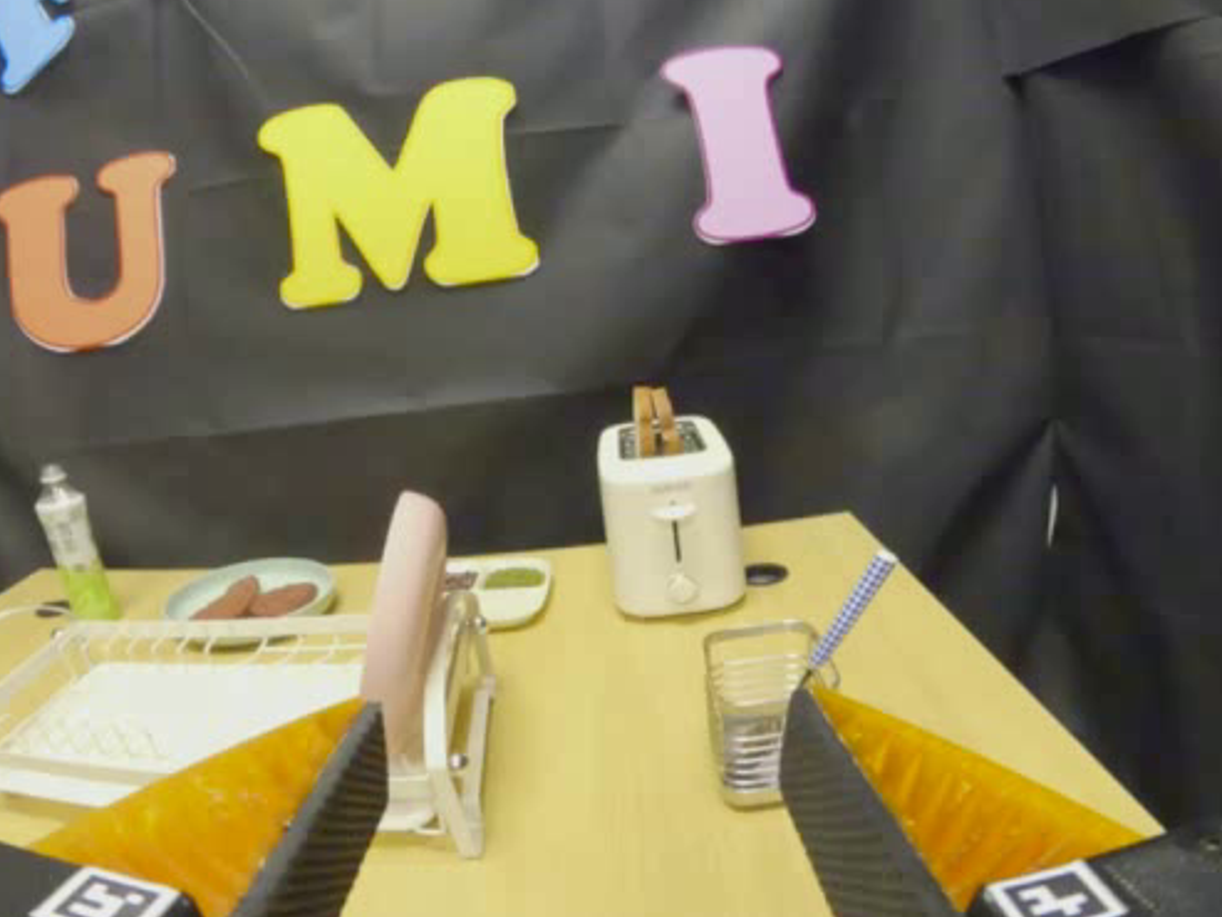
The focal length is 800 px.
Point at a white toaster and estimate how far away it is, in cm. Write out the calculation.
Location: (670, 496)
Edge pixels: (603, 523), (736, 509)
Size in the image = √((736 − 603)² + (523 − 509)²) = 134 px
True size ≈ 12.0 cm
Distance from the camera = focal length × true size / size in the image = 800 × 12.0 / 134 = 71.6 cm
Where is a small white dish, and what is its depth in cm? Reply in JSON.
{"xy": [516, 578], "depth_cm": 82.2}
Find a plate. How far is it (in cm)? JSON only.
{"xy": [273, 571], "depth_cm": 89.3}
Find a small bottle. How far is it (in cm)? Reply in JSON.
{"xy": [63, 509], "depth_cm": 73.4}
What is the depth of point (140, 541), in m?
1.016
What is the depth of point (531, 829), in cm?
41.2
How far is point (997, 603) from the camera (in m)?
1.076
